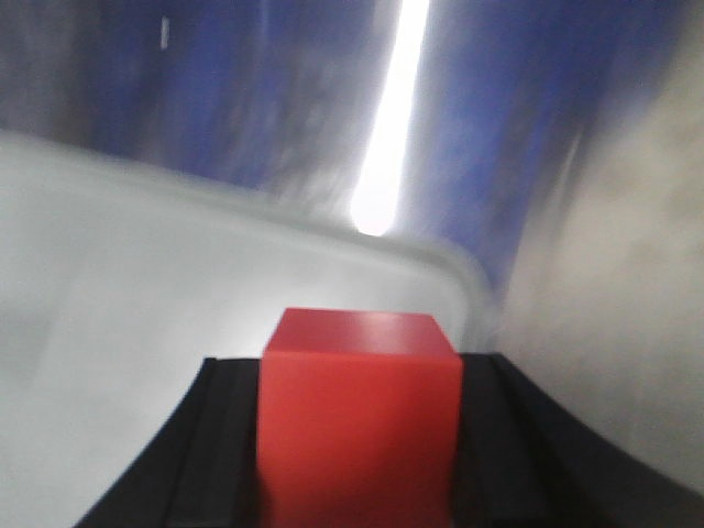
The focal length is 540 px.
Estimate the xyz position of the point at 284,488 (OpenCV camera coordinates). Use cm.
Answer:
(-0.9, 3.3, 7.5)

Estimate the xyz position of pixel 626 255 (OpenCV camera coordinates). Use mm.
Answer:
(136, 4, 278)

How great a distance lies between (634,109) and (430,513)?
28.1 centimetres

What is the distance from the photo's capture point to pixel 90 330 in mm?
292

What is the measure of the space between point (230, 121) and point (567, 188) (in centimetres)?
19.0

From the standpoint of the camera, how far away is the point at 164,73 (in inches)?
13.15

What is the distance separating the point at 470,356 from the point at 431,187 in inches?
7.70

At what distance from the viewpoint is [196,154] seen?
316 millimetres

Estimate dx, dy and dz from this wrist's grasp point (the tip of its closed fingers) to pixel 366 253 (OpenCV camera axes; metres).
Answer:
(0.007, -0.027, 0.164)

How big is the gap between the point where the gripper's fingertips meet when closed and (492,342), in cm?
16.7

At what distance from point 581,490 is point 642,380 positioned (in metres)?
0.218

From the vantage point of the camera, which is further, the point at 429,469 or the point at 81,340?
the point at 81,340

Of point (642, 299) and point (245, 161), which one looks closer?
point (642, 299)

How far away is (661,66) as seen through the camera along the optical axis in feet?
1.014

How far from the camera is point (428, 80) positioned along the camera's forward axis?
320mm

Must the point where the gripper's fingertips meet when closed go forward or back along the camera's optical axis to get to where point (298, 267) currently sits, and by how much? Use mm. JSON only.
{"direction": "forward", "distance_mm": 165}

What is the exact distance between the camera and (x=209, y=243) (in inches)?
11.56

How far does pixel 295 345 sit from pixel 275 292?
0.645 ft

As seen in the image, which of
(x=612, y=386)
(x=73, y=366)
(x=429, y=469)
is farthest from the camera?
(x=73, y=366)

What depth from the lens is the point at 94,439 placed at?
275mm

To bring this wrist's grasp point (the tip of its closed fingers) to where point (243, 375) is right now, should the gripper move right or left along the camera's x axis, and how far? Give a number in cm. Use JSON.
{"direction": "left", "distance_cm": 2.1}

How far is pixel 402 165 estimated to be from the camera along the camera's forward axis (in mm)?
304

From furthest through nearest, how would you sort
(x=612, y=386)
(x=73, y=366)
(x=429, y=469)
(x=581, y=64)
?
(x=581, y=64)
(x=73, y=366)
(x=612, y=386)
(x=429, y=469)

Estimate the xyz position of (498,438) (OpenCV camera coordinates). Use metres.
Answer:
(0.023, 0.030, 0.087)

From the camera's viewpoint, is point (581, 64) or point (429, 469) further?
point (581, 64)

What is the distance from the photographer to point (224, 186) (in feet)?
1.013
